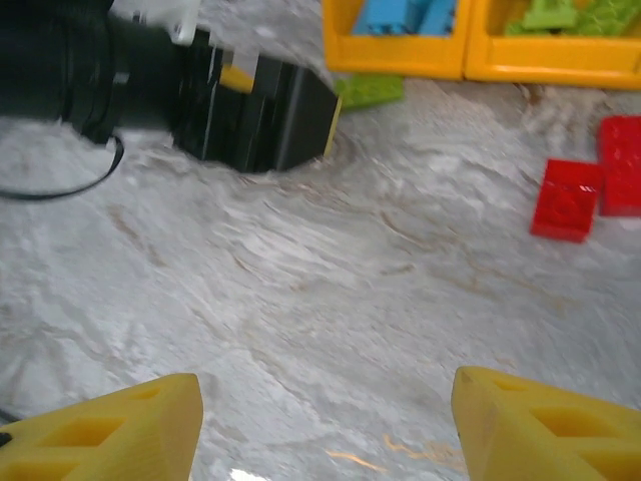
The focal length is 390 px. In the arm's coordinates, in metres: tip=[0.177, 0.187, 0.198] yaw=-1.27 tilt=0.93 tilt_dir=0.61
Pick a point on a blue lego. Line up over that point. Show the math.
Blue lego: pixel (439, 17)
Where the gripper would land: (435, 405)
Gap right in the picture: about 0.048 m
Gap up in the picture: about 0.283 m
Picture right, in the arm's axes = (cos(yaw), sin(yaw)) = (cos(-1.27), sin(-1.27)) = (0.296, -0.955)
Picture up, in the arm's axes = (-sin(yaw), cos(yaw)) = (0.955, 0.296)
Move = gap right * picture right + gap up * picture up = 0.048 * (0.296, -0.955) + 0.283 * (0.955, 0.296) = (0.284, 0.038) m
New position = tip + move = (0.177, 0.187) + (0.284, 0.038) = (0.461, 0.225) m
Distance to move = sqrt(0.284^2 + 0.038^2) = 0.287 m
Lined up already (within 0.02 m)? 0.287 >= 0.02, so no
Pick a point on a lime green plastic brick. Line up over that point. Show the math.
Lime green plastic brick: pixel (362, 90)
Where the gripper would land: (435, 405)
Gap right in the picture: about -0.026 m
Gap up in the picture: about 0.258 m
Picture right, in the arm's axes = (cos(yaw), sin(yaw)) = (cos(-1.27), sin(-1.27)) = (0.296, -0.955)
Picture up, in the arm's axes = (-sin(yaw), cos(yaw)) = (0.955, 0.296)
Move = gap right * picture right + gap up * picture up = -0.026 * (0.296, -0.955) + 0.258 * (0.955, 0.296) = (0.239, 0.101) m
New position = tip + move = (0.177, 0.187) + (0.239, 0.101) = (0.416, 0.288) m
Distance to move = sqrt(0.239^2 + 0.101^2) = 0.259 m
Lined up already (within 0.02 m)? 0.259 >= 0.02, so no
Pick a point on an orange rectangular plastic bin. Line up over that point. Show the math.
Orange rectangular plastic bin: pixel (415, 55)
Where the gripper would land: (435, 405)
Gap right in the picture: about 0.025 m (as if seen from straight overhead; perspective puts the point's pixel left of the landing spot)
Gap up in the picture: about 0.251 m
Picture right, in the arm's axes = (cos(yaw), sin(yaw)) = (cos(-1.27), sin(-1.27)) = (0.296, -0.955)
Picture up, in the arm's axes = (-sin(yaw), cos(yaw)) = (0.955, 0.296)
Move = gap right * picture right + gap up * picture up = 0.025 * (0.296, -0.955) + 0.251 * (0.955, 0.296) = (0.247, 0.050) m
New position = tip + move = (0.177, 0.187) + (0.247, 0.050) = (0.424, 0.237) m
Distance to move = sqrt(0.247^2 + 0.050^2) = 0.252 m
Lined up already (within 0.02 m)? 0.252 >= 0.02, so no
